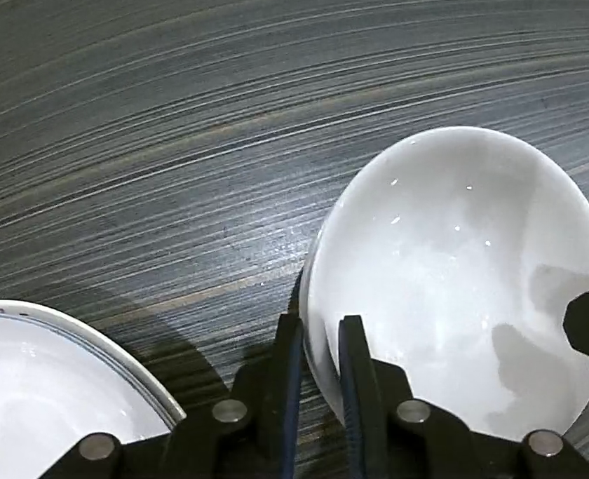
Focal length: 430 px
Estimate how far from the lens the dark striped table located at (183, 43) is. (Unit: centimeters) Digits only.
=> 22.0
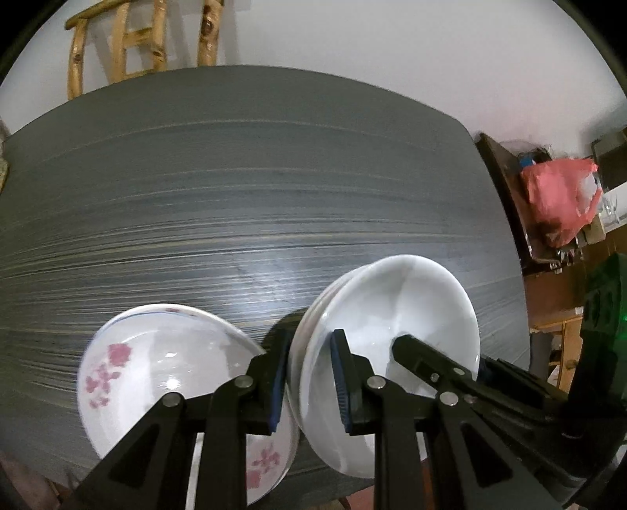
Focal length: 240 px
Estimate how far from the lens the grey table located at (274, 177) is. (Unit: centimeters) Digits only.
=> 23.8
